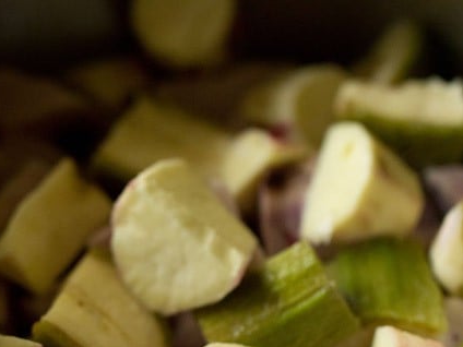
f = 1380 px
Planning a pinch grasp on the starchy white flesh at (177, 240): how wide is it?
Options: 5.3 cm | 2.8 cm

2.8 cm

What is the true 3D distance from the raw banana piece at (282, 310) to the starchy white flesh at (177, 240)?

2.4 cm

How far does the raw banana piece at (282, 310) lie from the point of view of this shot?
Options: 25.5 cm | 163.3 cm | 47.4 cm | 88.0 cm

25.5 cm

